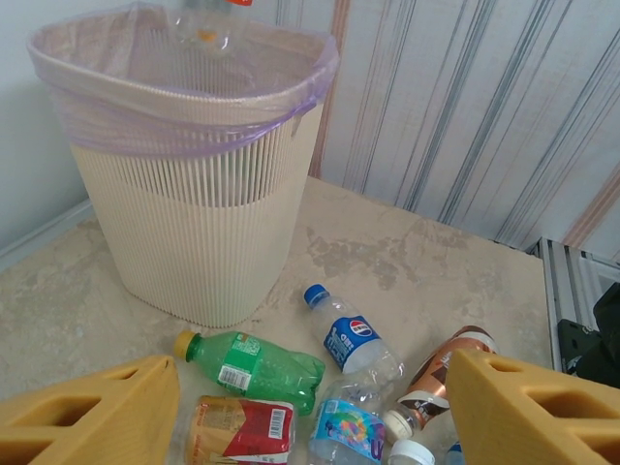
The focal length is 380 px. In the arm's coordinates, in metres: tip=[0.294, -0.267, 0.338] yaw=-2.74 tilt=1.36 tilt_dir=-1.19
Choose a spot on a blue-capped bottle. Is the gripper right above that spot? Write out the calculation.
Blue-capped bottle: at (354, 344)
Going straight down, the gripper lands: below the picture
Error right in the picture ≈ 0.080 m
Error up in the picture ≈ 0.199 m
Picture right, in the arm's axes = (cos(yaw), sin(yaw)) = (cos(-2.74), sin(-2.74)) = (-0.920, -0.391)
Picture up, in the arm's axes = (-sin(yaw), cos(yaw)) = (0.391, -0.920)
Move = error right × picture right + error up × picture up = 0.080 × (-0.920, -0.391) + 0.199 × (0.391, -0.920) = (0.004, -0.214) m
New position = tip + move = (0.294, -0.267) + (0.004, -0.214) = (0.298, -0.481) m
Distance to move = √(0.004² + (-0.214)²) = 0.214 m
Lined up (within 0.02 m)? 0.214 ≥ 0.02, so no
